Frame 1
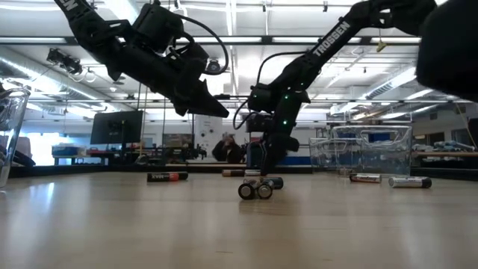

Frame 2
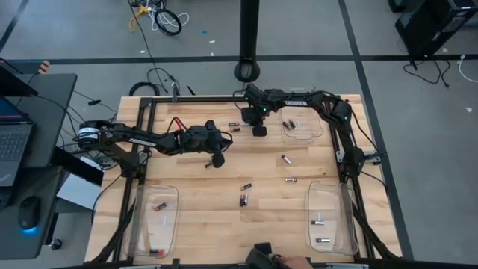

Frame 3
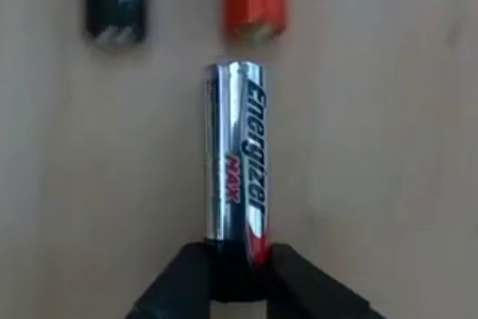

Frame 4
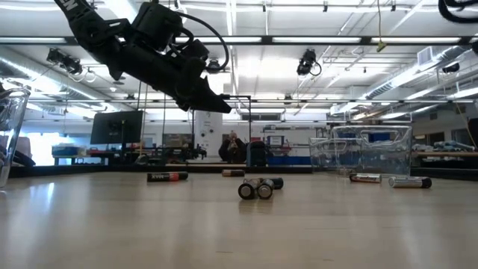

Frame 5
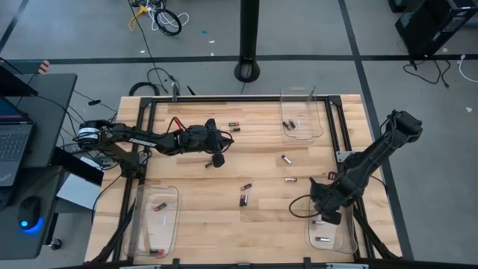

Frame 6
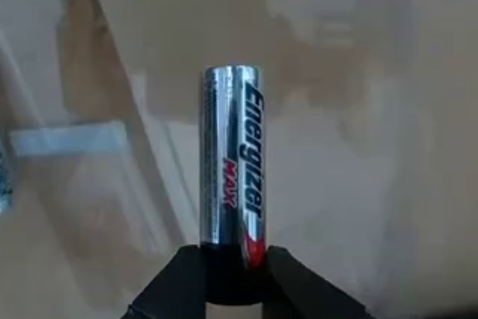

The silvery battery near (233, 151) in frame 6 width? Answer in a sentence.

It measures about 1.3 cm.

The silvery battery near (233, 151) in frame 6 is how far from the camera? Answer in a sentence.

That's 9.7 cm.

